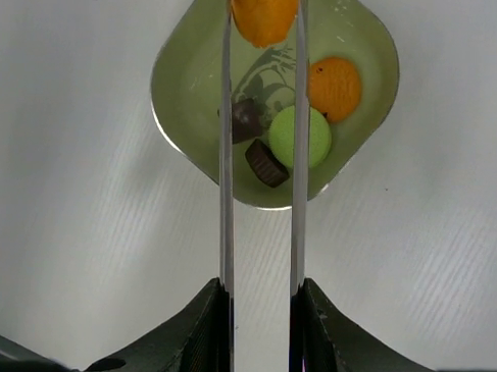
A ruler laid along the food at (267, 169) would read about 1.3 in.
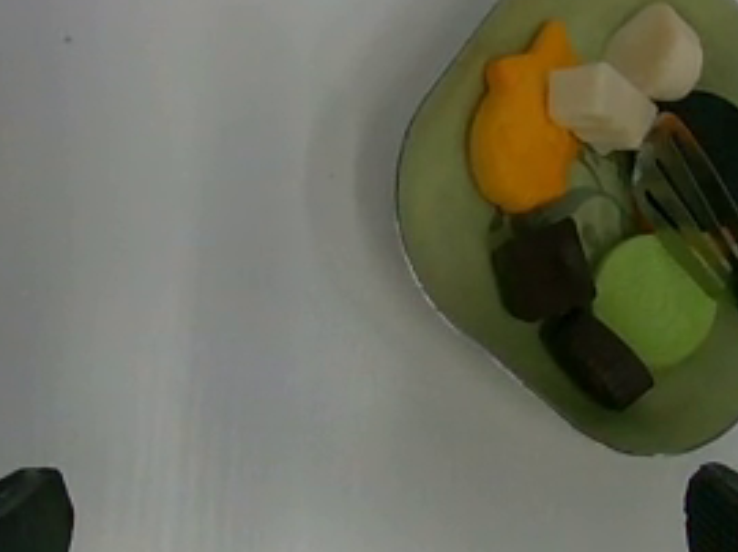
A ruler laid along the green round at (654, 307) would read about 1.7 in.
